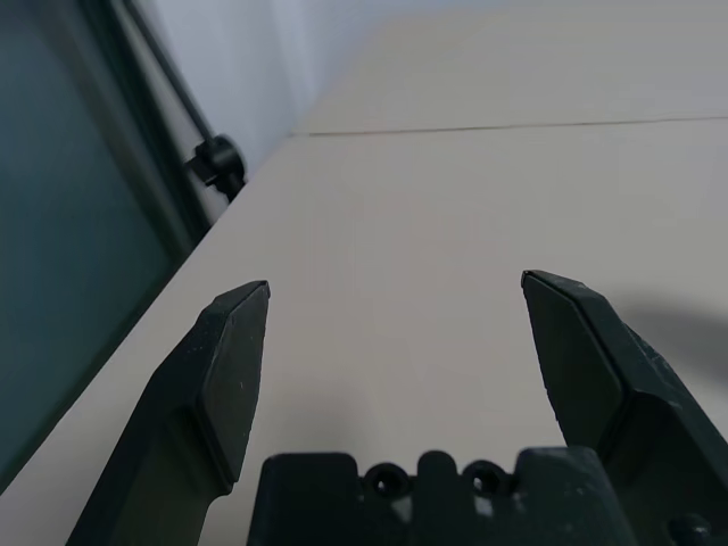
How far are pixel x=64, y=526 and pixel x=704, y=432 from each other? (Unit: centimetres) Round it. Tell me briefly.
As the crow flies, pixel x=64, y=526 to pixel x=704, y=432 is 27 cm.
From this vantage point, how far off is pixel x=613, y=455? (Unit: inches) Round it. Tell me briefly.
Pixel x=613, y=455 has a depth from the camera of 3 in.
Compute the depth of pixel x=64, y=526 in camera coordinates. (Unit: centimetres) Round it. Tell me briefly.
Along the camera's viewing axis, pixel x=64, y=526 is 22 cm out.
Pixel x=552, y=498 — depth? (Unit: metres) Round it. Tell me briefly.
Pixel x=552, y=498 has a depth from the camera of 0.06 m.
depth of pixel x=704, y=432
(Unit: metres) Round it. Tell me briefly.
The distance between the lens and pixel x=704, y=432 is 0.07 m.
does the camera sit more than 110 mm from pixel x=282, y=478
No.
